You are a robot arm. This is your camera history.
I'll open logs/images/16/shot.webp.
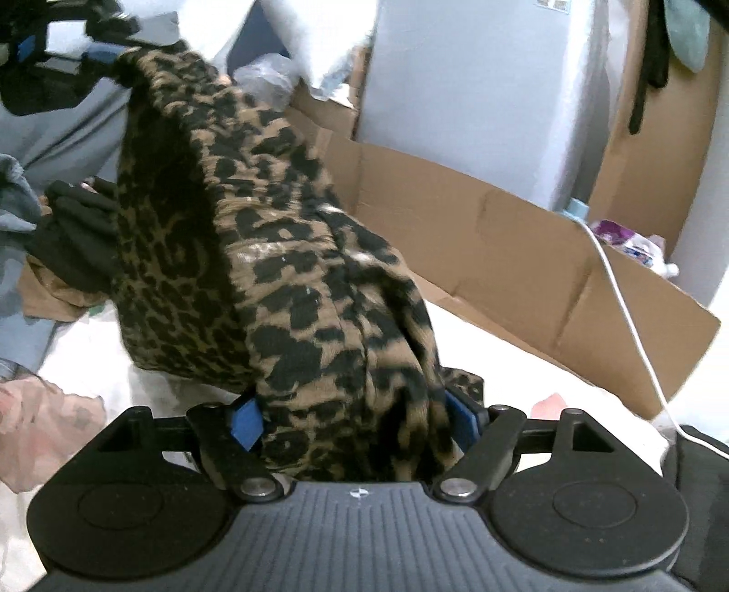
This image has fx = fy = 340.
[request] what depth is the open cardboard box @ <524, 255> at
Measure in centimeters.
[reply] 48.3
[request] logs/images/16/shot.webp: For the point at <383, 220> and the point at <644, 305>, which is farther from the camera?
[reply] point at <383, 220>
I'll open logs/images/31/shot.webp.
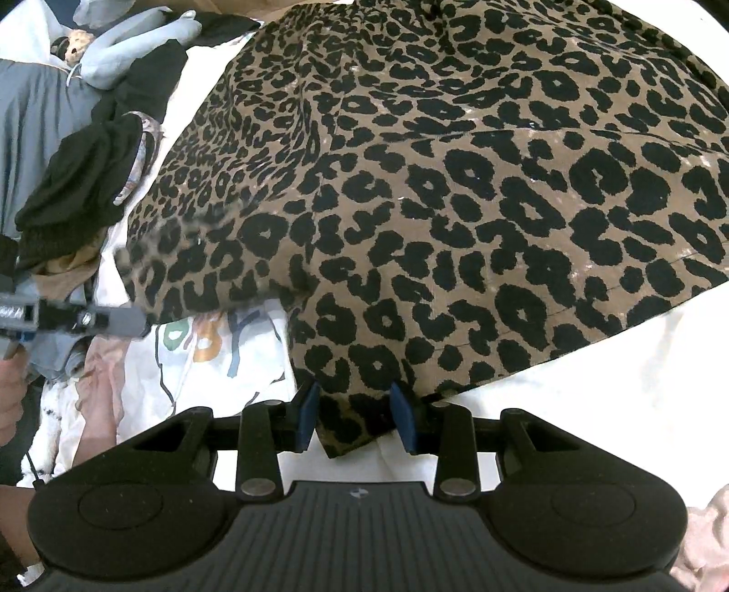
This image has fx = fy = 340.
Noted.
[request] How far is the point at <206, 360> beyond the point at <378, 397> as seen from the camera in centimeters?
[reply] 7.5
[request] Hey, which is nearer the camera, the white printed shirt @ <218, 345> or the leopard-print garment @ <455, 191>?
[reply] leopard-print garment
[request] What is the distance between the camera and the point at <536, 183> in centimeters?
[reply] 15.0
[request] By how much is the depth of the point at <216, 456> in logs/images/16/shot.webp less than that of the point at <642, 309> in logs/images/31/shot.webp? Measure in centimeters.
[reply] 5.1
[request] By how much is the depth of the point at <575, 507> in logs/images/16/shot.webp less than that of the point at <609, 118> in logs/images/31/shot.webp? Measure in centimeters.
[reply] 9.4
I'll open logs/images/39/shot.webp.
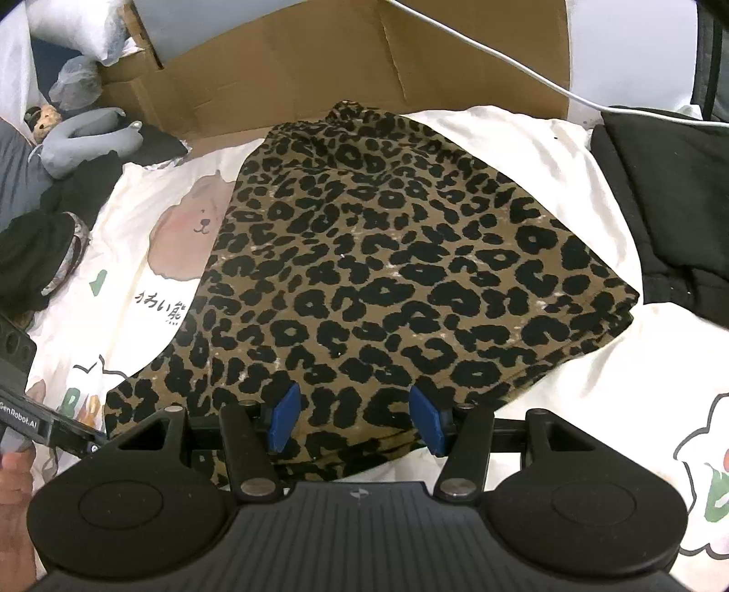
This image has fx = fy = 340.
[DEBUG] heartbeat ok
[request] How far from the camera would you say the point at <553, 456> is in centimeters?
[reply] 6.0
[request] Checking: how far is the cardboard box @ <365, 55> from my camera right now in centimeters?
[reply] 40.7
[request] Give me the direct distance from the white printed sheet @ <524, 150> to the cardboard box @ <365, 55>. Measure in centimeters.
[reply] 29.2
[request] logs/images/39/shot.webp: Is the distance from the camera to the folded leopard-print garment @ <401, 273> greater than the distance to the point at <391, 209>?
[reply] no
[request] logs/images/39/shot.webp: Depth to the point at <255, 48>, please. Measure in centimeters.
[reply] 44.8
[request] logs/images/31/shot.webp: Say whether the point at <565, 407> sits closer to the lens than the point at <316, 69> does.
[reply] yes
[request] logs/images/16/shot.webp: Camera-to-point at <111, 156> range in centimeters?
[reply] 46.8
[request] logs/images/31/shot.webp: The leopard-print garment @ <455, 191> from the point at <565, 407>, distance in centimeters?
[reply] 12.2
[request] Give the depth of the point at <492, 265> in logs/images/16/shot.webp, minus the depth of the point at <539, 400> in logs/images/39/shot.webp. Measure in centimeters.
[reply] 36.3
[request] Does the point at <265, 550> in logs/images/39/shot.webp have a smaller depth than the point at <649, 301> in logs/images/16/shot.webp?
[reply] yes
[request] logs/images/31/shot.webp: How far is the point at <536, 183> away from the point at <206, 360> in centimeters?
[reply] 24.8
